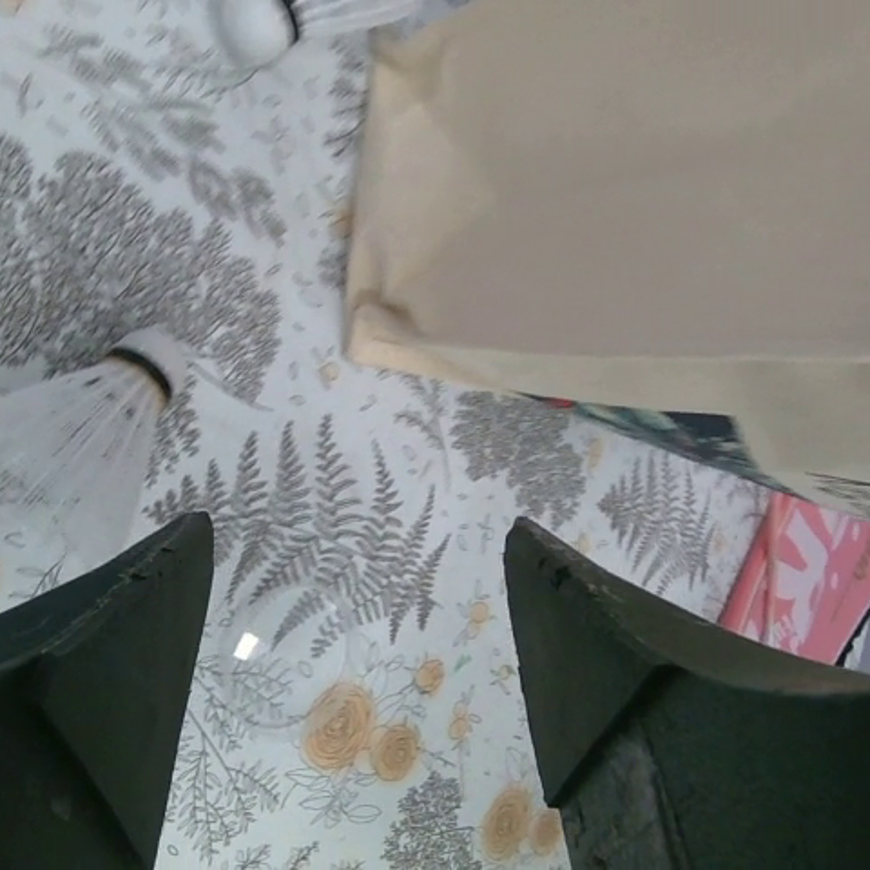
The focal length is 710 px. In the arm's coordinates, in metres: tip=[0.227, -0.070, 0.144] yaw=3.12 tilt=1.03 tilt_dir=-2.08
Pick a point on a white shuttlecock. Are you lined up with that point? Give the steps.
White shuttlecock: at (258, 31)
Going straight down, the gripper lands at: (129, 490)
Gap right in the picture ≈ 0.036 m
Gap up in the picture ≈ 0.168 m
Picture right, in the arm's axes = (cos(yaw), sin(yaw)) = (cos(3.12), sin(3.12)) = (-1.000, 0.022)
Picture up, in the arm's axes = (-sin(yaw), cos(yaw)) = (-0.022, -1.000)
Move = gap right × picture right + gap up × picture up = 0.036 × (-1.000, 0.022) + 0.168 × (-0.022, -1.000) = (-0.040, -0.167) m
Goal = tip + move = (0.227, -0.070) + (-0.040, -0.167) = (0.187, -0.237) m
Distance to move = √((-0.040)² + (-0.167)²) = 0.172 m
Lined up (within 0.02 m)? 0.172 ≥ 0.02, so no
